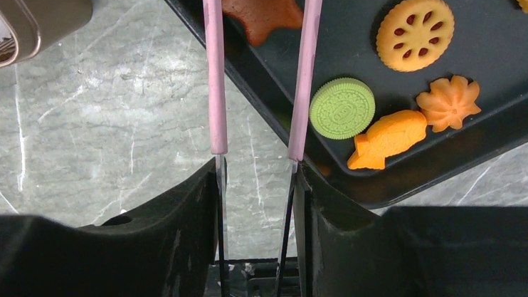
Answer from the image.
Q1. Does the orange round cookie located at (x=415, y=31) come after or before the image centre in a right-to-left scan?
A1. before

Q2. Would a person facing the camera need to reach to their left to get the orange round cookie?
A2. yes

Q3. Seen from the camera, is the motion right or left when the hand shifts sideways from where the green round is to where the brown star is?
A3. left

Q4. The black tray located at (x=499, y=53) would fall on which page of a book spread, right or left, if the image is printed mirrored?
A4. left

Q5. A scanner reads this picture one horizontal line at a time, beginning with the bottom line. Which of the orange round cookie or the green round does it reach first?
A5. the green round

Q6. To reach the black tray located at (x=499, y=53) from the image centre, should the gripper move towards or away from the image's left edge?
A6. away from

